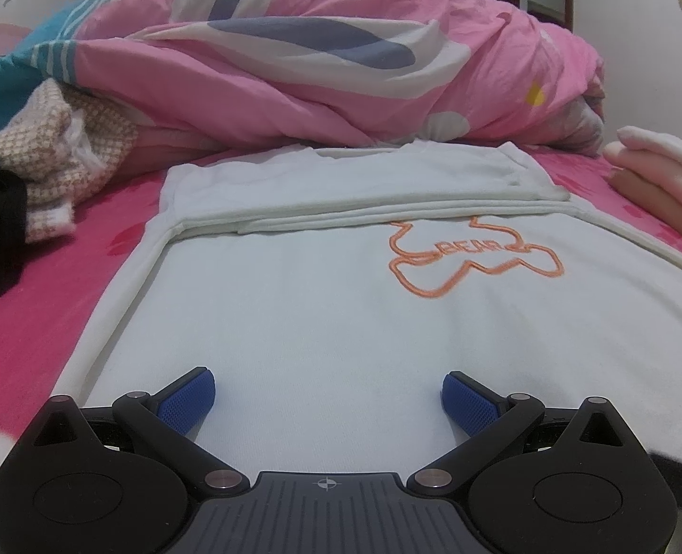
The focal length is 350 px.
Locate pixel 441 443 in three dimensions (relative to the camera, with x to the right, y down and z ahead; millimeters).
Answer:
(38, 61, 118)

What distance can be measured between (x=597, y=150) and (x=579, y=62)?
0.745 ft

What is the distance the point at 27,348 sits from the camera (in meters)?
0.142

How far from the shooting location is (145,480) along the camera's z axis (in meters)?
0.054

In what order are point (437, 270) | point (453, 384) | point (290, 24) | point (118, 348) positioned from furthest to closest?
point (290, 24)
point (437, 270)
point (118, 348)
point (453, 384)

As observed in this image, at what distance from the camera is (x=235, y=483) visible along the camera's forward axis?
59mm

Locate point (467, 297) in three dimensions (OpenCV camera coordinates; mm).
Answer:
(71, 11, 189)

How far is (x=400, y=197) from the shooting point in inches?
11.24

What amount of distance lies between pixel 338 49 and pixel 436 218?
26.7 centimetres

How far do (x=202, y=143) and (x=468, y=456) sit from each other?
0.473 meters

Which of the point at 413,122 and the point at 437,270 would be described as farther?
the point at 413,122

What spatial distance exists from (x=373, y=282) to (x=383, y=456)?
4.31 inches

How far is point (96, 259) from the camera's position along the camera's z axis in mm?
229

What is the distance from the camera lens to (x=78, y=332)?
0.513 feet

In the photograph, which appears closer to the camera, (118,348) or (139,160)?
(118,348)

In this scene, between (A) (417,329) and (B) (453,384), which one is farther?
(A) (417,329)

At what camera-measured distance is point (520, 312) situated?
17.8cm

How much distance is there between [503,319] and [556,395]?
5.3cm

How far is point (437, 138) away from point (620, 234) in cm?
30.6

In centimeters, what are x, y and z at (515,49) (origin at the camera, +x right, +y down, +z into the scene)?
(29.5, -38.6, 45.3)

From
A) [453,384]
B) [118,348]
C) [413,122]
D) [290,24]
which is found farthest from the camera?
[413,122]

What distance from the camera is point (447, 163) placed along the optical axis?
0.389m

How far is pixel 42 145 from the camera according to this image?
0.239 m
